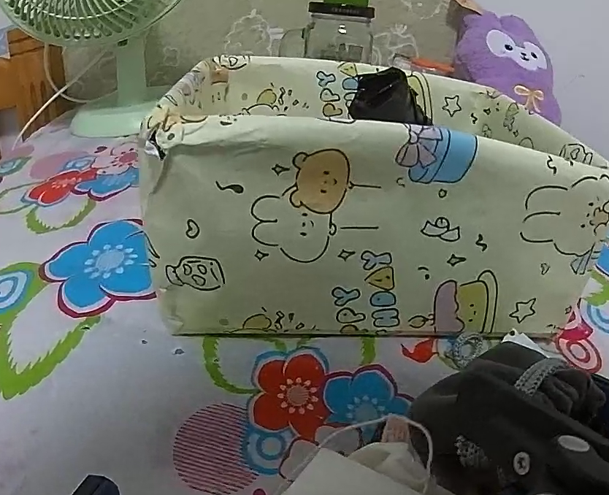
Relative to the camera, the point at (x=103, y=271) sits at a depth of 9 in.
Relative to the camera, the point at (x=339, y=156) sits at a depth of 6 in.
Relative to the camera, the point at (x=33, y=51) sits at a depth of 20 in.
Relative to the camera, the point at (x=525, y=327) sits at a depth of 8 in.
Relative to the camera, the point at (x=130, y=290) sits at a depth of 9 in.
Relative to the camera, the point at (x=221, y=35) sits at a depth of 23 in.
